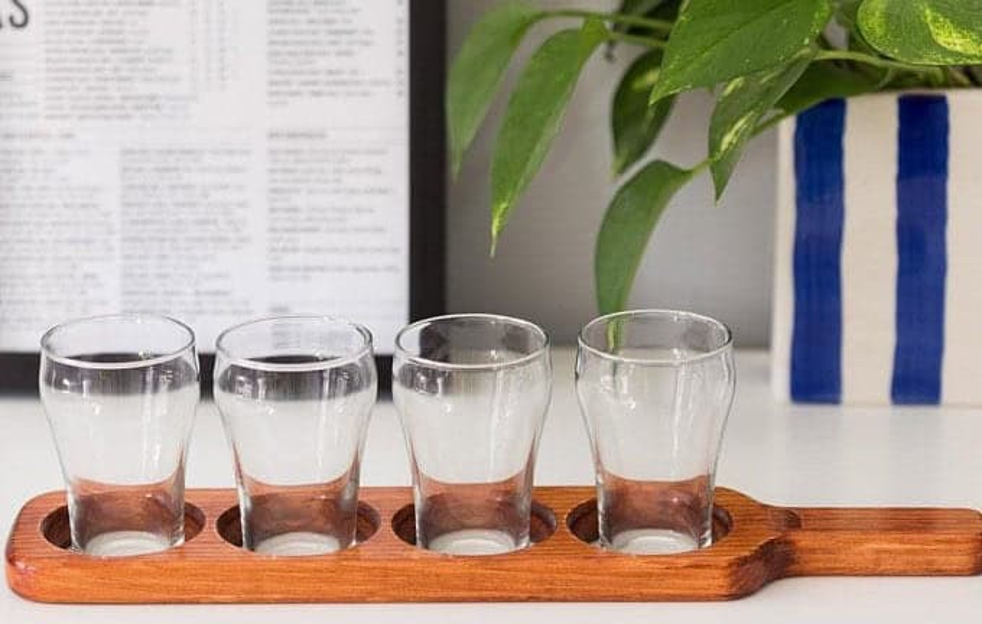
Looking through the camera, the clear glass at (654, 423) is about 1.15 meters away.
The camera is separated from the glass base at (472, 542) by 1.17 meters.
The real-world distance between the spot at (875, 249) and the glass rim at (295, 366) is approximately 0.32 meters.
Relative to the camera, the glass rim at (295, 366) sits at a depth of 1.13 meters.
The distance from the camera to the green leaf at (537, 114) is 1.28 meters.
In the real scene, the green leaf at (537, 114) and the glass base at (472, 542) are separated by 0.21 meters, point to point.
